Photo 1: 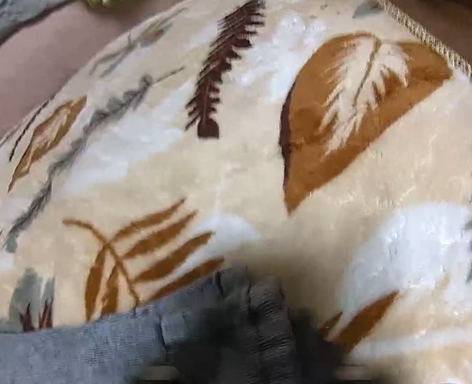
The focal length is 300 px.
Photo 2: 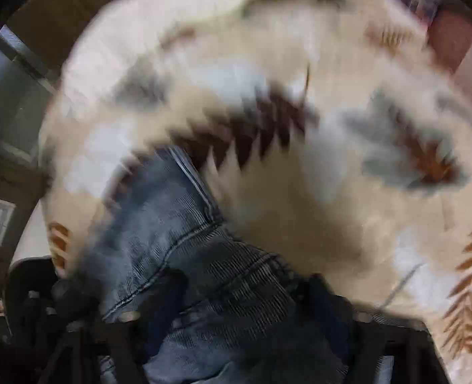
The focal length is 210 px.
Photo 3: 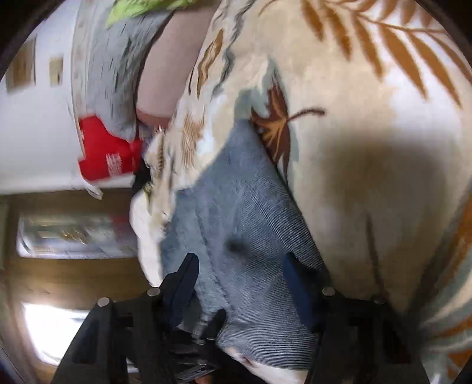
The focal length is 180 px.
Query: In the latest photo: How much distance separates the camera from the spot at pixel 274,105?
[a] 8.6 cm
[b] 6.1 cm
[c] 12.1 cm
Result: [c]
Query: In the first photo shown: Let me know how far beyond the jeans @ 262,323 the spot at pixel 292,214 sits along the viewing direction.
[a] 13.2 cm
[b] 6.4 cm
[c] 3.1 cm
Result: [c]
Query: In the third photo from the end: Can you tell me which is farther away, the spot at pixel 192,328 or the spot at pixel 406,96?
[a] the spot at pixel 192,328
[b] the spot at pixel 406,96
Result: [b]
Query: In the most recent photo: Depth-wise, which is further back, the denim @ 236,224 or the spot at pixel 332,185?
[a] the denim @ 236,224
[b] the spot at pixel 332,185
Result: [a]
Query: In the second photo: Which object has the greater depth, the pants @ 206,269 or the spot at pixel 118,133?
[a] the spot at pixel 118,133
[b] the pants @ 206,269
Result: [a]
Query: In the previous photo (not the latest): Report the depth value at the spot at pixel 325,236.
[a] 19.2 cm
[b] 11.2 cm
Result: [b]
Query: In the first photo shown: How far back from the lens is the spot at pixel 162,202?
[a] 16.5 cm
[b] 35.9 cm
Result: [a]
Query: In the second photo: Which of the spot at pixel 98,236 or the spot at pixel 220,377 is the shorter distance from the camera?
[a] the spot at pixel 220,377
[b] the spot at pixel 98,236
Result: [a]
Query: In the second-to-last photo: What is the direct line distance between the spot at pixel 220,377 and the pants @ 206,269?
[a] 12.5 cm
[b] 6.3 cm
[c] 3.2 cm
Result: [b]
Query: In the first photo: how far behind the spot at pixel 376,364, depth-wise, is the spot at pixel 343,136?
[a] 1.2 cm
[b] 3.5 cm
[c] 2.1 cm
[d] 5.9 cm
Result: [d]
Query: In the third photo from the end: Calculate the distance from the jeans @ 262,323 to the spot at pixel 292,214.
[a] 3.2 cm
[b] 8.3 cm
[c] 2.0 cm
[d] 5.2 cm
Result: [d]
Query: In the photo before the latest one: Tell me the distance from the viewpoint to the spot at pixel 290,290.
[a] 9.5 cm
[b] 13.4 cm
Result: [a]
